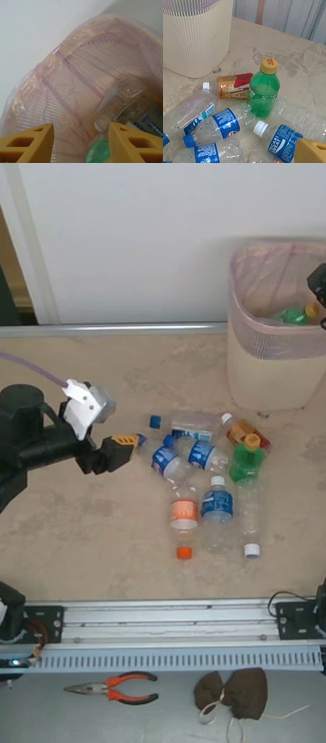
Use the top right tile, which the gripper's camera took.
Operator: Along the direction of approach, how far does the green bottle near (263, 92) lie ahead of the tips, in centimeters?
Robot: approx. 25.2 centimeters
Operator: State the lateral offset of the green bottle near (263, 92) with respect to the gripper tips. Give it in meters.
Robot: 0.079 meters to the right
